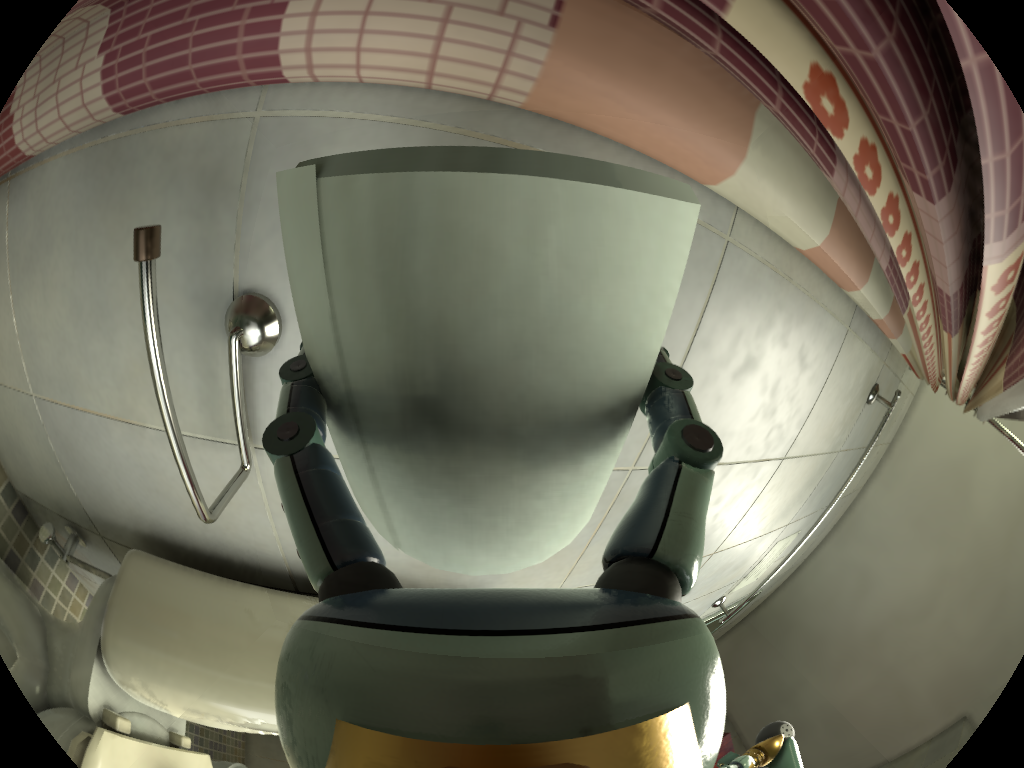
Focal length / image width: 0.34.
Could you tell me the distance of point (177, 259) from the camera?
136 mm

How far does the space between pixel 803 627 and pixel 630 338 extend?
2048 millimetres

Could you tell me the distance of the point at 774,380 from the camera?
319mm

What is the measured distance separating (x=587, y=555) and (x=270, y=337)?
38.9 cm

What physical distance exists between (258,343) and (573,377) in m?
0.195

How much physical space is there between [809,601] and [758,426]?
1.625 metres

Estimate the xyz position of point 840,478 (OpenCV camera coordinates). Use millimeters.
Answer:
(922, 265, 645)

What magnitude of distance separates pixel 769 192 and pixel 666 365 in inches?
8.49

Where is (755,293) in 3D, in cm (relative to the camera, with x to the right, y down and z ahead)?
(21.9, -8.1, 25.4)

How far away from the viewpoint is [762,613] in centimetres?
122.2

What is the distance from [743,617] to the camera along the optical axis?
1295mm

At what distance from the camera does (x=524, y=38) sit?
0.106 meters

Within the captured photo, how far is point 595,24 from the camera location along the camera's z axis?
0.104 m

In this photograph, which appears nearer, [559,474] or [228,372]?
[559,474]

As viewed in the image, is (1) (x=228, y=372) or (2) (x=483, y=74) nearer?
(2) (x=483, y=74)

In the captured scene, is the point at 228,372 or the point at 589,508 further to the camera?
the point at 228,372

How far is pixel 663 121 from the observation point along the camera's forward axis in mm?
142

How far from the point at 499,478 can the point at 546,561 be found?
13.94 inches

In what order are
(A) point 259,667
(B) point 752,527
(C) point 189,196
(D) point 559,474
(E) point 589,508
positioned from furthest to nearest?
(B) point 752,527
(A) point 259,667
(C) point 189,196
(E) point 589,508
(D) point 559,474

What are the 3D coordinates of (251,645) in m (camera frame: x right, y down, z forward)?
(-0.237, 0.238, 0.190)

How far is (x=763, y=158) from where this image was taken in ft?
0.511

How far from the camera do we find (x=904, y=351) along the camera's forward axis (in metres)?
0.365

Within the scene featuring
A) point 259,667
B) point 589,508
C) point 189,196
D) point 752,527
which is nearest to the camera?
point 589,508
